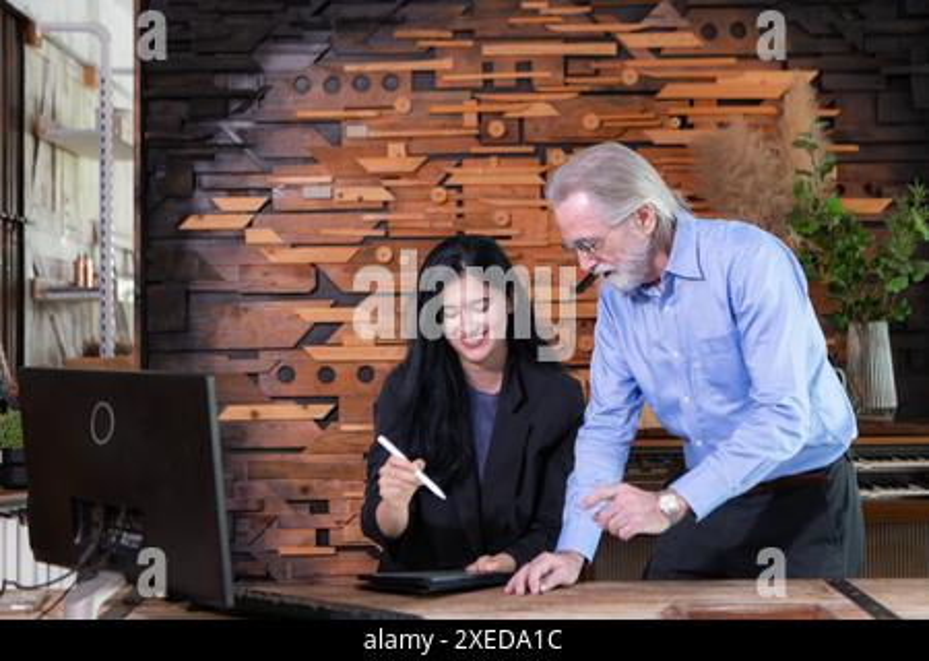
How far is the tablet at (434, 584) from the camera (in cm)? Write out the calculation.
Edges: (360, 581), (510, 577)
Physical span ≈ 27.1 cm
Apparent span = sqrt((510 - 360)^2 + (581 - 577)^2) = 150 px
Focal length ≈ 1240 px
Depth = focal length * physical span / apparent span = 1240 * 27.1 / 150 = 224.0 cm
